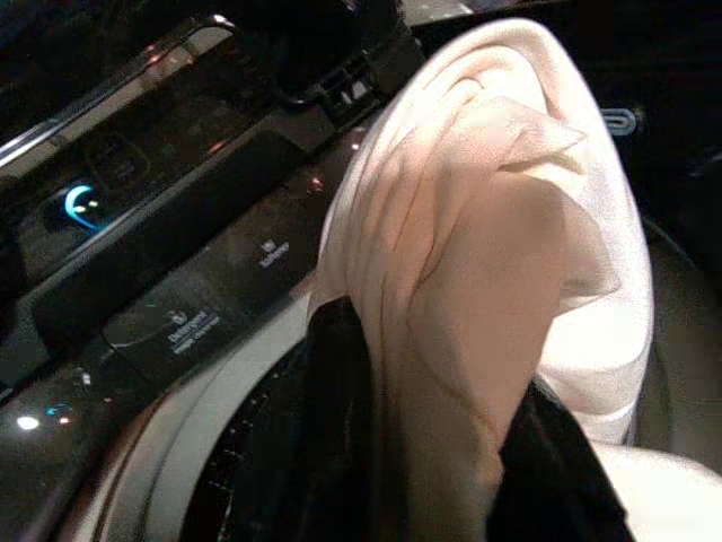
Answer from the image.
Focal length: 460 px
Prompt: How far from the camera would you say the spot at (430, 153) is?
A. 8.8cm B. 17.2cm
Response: A

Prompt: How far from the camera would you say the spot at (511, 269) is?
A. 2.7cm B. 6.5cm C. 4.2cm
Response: B

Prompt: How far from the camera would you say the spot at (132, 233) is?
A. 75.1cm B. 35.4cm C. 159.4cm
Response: B

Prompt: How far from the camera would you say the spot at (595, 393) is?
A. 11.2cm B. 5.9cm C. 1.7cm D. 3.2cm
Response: A

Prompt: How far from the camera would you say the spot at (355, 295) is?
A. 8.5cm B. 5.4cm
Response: A

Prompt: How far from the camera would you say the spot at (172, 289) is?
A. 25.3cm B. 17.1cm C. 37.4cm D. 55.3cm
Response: C

